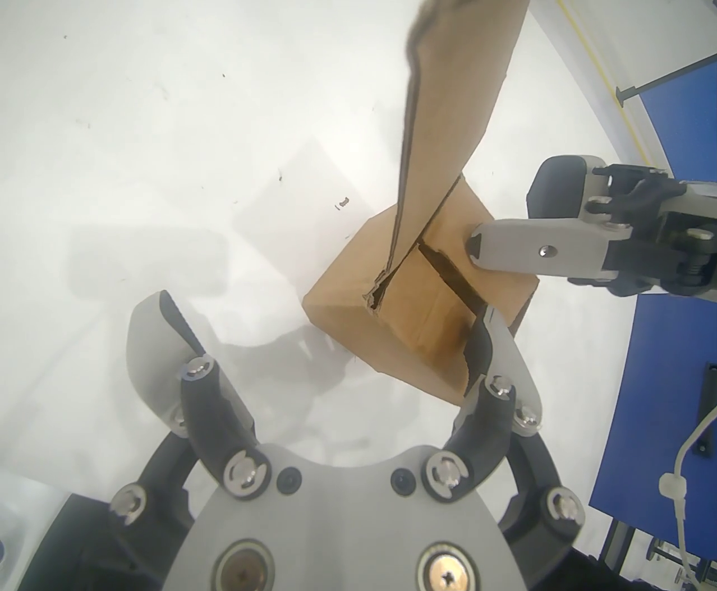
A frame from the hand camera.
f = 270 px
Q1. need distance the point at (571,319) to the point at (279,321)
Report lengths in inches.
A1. 14.0

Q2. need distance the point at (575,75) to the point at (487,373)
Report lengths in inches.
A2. 111.7

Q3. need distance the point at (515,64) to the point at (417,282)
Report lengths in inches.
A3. 13.5

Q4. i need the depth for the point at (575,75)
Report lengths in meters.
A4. 1.831

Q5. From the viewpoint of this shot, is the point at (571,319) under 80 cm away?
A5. yes

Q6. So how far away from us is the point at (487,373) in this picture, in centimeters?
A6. 8.8

